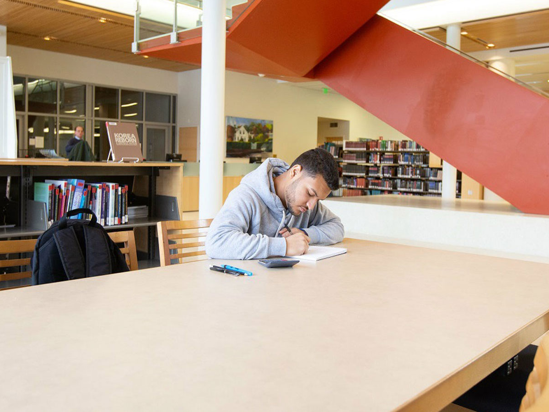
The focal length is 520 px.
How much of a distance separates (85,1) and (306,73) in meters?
3.80

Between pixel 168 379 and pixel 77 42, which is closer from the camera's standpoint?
pixel 168 379

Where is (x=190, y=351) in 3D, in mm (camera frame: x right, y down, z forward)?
(-157, 271, 973)

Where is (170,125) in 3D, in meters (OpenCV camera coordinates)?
(-2.66, -2.05, 13.33)

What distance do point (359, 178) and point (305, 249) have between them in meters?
11.2

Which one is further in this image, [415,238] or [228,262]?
[415,238]

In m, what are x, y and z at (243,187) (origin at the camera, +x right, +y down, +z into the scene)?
(-0.13, -0.08, 2.24)

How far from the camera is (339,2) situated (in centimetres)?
477

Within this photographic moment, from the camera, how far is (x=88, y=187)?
3593 mm

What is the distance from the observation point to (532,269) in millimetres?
1993

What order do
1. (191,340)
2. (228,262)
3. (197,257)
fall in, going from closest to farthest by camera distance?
(191,340)
(228,262)
(197,257)

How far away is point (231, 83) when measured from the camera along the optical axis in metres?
13.1

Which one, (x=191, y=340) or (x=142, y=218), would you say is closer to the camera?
(x=191, y=340)

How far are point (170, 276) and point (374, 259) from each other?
82 centimetres

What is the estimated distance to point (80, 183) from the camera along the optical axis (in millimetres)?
3514

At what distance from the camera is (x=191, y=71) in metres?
12.9

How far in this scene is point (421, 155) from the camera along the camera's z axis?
1167cm

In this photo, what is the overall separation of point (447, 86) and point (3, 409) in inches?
191

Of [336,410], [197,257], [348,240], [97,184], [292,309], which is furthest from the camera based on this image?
[197,257]

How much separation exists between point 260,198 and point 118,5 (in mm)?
6801

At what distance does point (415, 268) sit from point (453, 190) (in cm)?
748

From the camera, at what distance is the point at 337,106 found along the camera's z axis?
1625 cm

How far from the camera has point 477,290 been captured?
1586 mm
